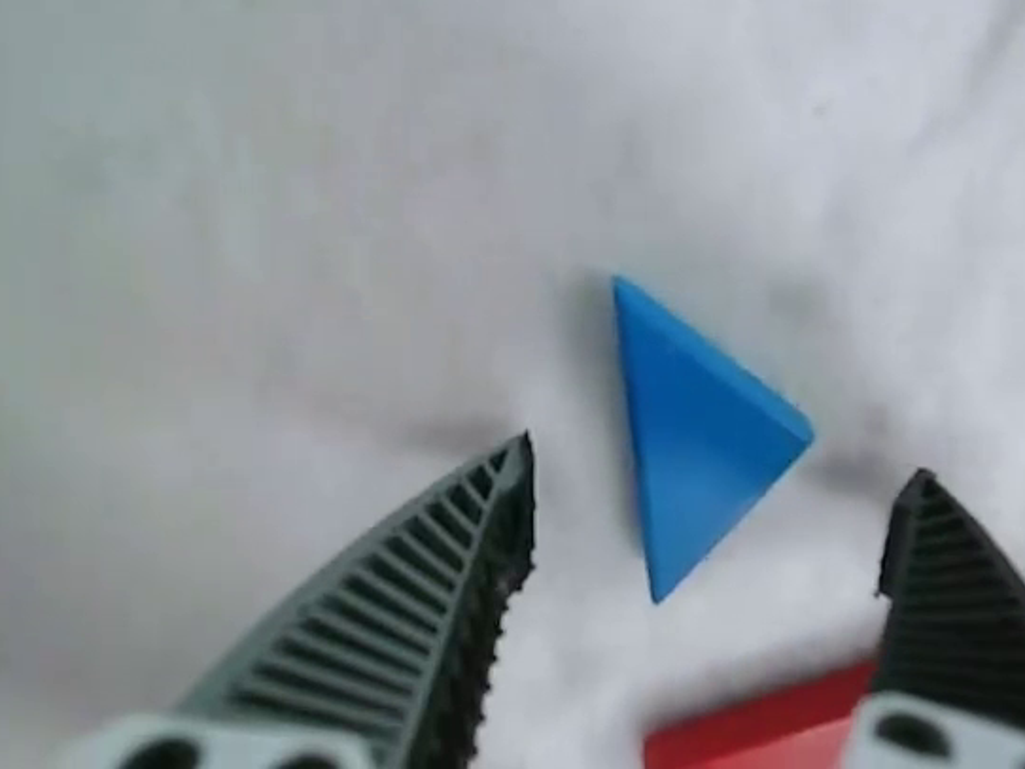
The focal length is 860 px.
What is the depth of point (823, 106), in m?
0.103
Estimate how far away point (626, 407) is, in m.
0.116
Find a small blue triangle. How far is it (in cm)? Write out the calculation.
Location: (710, 429)
Edges: (630, 440), (806, 419)
Size in the image = √((806 − 630)² + (440 − 419)²) = 177 px
Actual size ≈ 2.3 cm
Distance = focal length × actual size ÷ size in the image = 860 × 2.3 ÷ 177 = 11.2 cm
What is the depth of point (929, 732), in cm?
7.7
